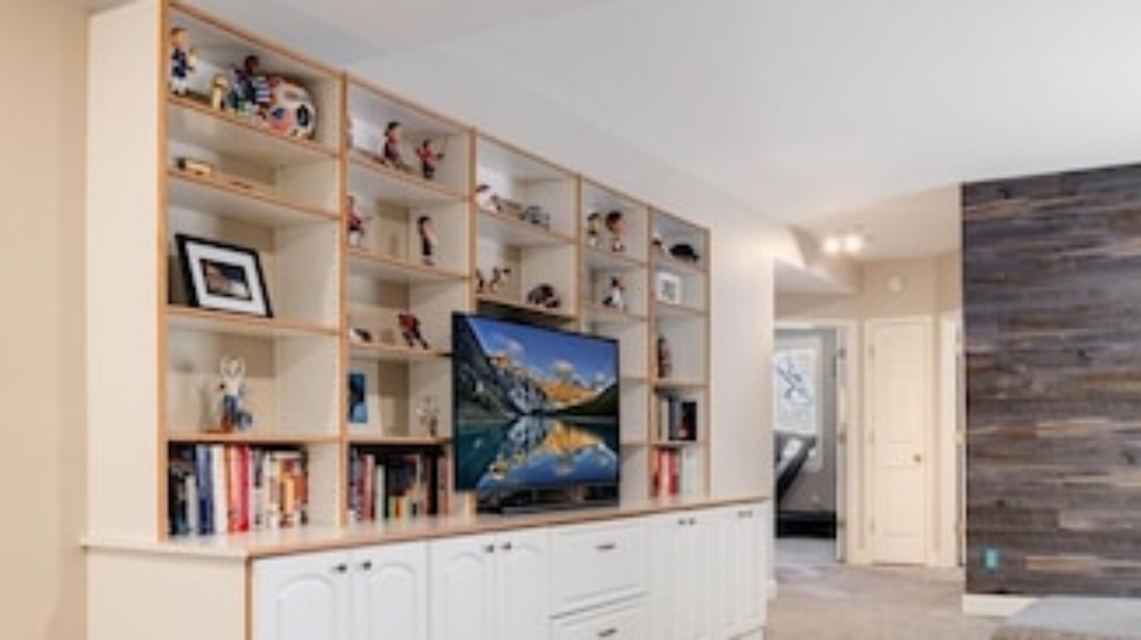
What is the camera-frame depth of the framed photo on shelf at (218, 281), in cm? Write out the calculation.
Edge pixels: (178, 276), (266, 277)
True size across the line of sight ~ 25.4 cm
Apparent size = sqrt((266 - 178)**2 + (277 - 276)**2) = 88 px
Focal length ~ 1060 px
Distance from the camera = focal length * true size / apparent size = 1060 * 25.4 / 88 = 306.0 cm
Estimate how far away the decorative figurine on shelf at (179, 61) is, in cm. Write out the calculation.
Edge pixels: (181, 26), (181, 96)
True size across the line of sight ~ 19.3 cm
Apparent size = 96 - 26 = 70 px
Distance from the camera = focal length * true size / apparent size = 1060 * 19.3 / 70 = 292.3 cm
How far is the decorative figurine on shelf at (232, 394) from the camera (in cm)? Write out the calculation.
Edge pixels: (226, 356), (237, 432)
True size across the line of sight ~ 23.1 cm
Apparent size = sqrt((237 - 226)**2 + (432 - 356)**2) = 77 px
Distance from the camera = focal length * true size / apparent size = 1060 * 23.1 / 77 = 318.0 cm
